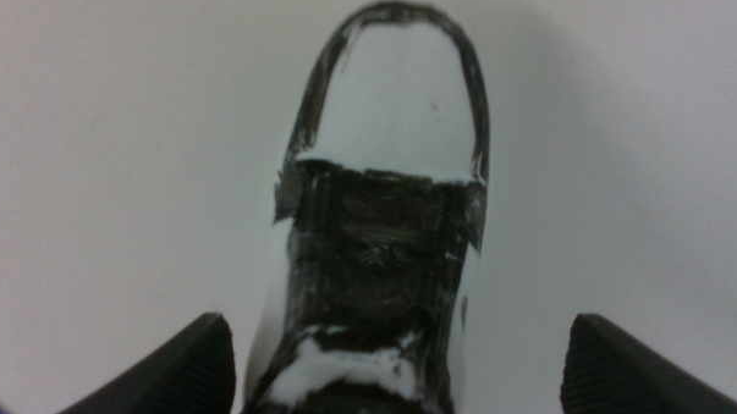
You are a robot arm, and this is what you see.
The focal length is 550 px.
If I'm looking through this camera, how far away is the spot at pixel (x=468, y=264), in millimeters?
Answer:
Maybe 149 millimeters.
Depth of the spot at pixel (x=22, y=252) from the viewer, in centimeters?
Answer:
It's about 15.8 centimeters away.
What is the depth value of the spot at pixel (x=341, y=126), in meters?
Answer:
The depth is 0.109 meters.
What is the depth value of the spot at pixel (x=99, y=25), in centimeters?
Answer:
Roughly 15.9 centimeters.
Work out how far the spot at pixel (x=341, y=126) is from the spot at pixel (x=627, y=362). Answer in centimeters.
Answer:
They're about 6.6 centimeters apart.
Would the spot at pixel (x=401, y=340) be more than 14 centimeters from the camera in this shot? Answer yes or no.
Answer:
No.
